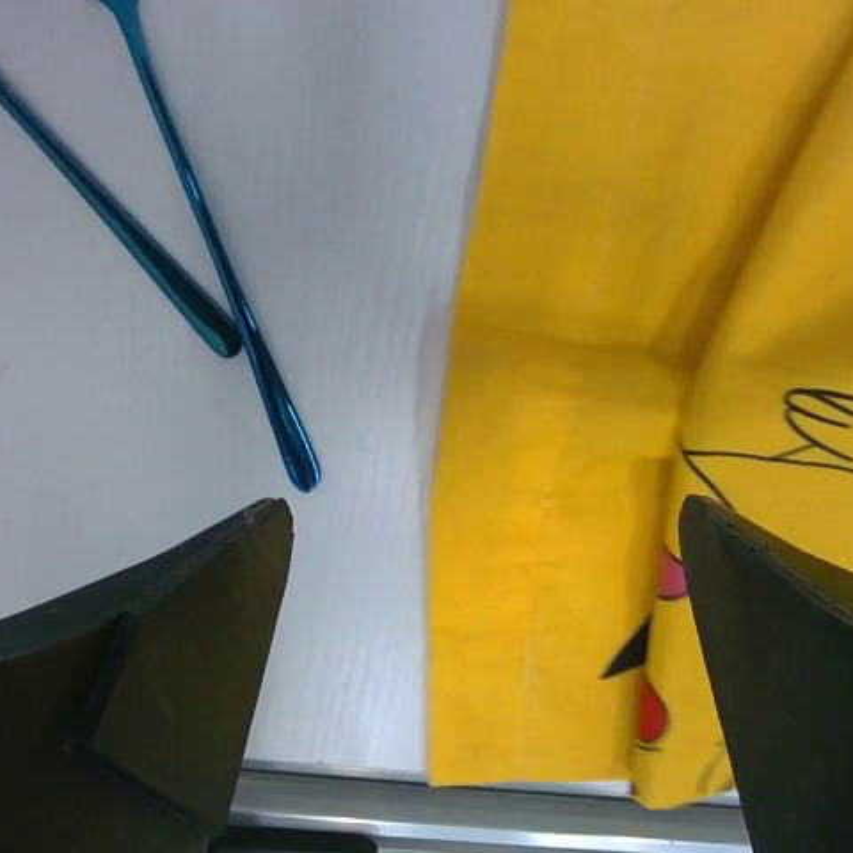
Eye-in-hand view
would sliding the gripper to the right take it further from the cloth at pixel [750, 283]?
nope
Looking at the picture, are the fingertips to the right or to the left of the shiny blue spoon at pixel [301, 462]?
right
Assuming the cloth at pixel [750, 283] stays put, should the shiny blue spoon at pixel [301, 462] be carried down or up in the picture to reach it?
up
